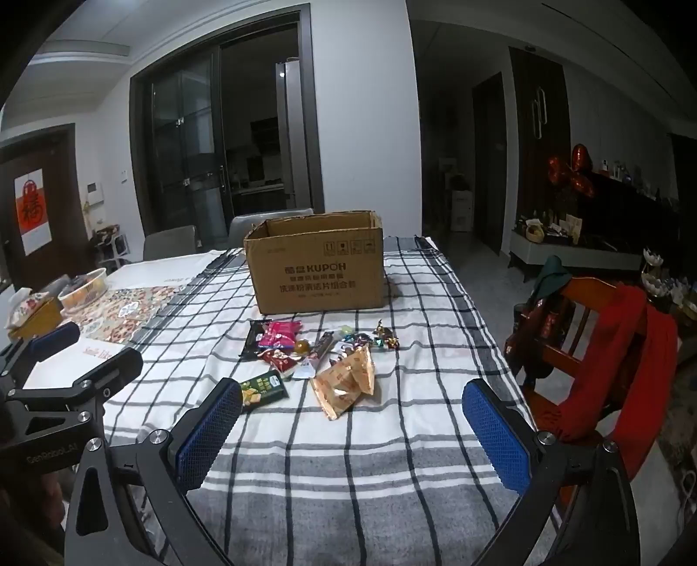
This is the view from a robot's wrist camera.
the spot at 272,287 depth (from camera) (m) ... 0.46
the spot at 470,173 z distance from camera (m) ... 3.19
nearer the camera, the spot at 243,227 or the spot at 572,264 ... spot at 243,227
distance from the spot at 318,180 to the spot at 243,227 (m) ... 0.74
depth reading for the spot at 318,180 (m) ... 1.51
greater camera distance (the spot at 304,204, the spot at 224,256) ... spot at 304,204
